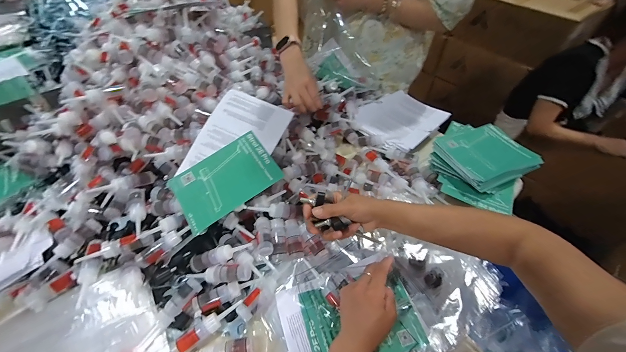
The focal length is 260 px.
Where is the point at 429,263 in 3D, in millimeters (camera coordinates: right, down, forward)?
(213, 159, 482)

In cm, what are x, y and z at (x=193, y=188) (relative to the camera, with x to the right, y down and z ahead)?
(-21.2, 2.2, 46.7)

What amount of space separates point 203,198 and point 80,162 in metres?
0.274

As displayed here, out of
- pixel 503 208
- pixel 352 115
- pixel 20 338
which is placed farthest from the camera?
pixel 352 115

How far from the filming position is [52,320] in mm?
391

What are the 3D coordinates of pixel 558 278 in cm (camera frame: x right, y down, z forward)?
(28.9, 12.1, 31.0)

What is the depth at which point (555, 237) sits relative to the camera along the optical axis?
35.6cm

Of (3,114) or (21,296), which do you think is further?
(3,114)

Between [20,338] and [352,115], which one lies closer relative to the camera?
[20,338]

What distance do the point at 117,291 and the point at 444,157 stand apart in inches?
24.90

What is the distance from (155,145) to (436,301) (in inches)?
22.90

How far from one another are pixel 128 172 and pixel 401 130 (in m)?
0.630

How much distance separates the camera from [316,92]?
1.899 feet

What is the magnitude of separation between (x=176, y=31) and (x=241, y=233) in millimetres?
480

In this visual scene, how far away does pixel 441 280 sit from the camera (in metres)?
0.471

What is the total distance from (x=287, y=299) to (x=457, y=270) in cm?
30.6

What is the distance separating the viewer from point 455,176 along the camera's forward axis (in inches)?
21.49

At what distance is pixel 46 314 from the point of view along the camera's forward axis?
395 mm

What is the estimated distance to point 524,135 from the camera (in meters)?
1.209

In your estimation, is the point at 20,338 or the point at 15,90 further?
the point at 15,90

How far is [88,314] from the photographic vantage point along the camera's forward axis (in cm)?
39.4

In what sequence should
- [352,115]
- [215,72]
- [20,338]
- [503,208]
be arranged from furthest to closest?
[352,115] > [215,72] > [503,208] > [20,338]

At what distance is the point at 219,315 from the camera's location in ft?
1.320
